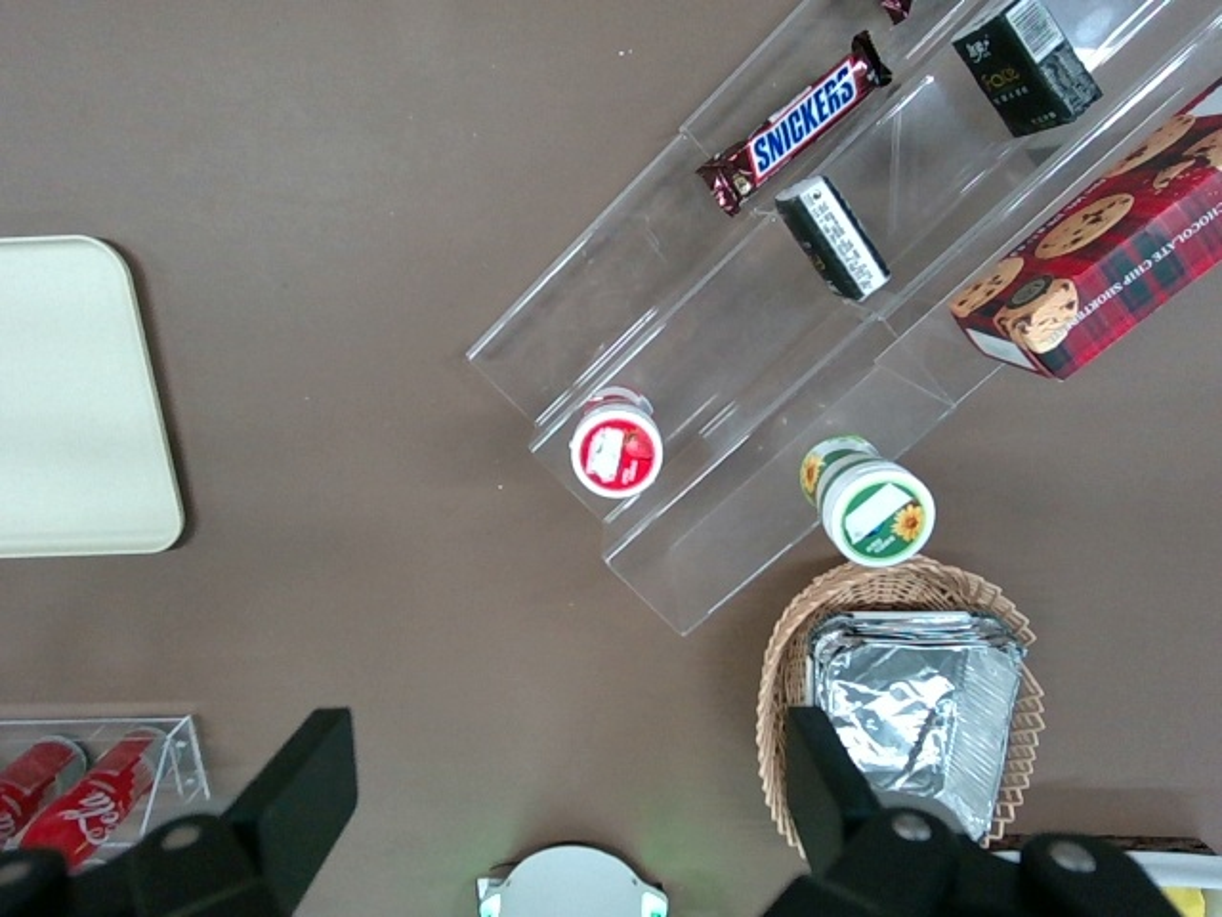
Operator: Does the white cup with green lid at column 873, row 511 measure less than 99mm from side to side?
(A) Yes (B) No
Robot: (A) Yes
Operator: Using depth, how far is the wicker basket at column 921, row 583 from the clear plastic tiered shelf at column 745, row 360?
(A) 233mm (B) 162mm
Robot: (A) 233mm
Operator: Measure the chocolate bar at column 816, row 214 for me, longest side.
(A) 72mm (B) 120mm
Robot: (A) 72mm
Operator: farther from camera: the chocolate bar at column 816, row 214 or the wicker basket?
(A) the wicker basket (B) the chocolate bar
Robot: (A) the wicker basket
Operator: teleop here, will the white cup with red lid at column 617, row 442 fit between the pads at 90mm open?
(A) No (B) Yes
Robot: (B) Yes
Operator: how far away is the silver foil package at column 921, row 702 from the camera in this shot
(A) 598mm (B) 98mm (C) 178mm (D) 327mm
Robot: (A) 598mm
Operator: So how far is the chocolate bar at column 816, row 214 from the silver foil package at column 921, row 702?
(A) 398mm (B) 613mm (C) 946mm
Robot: (A) 398mm
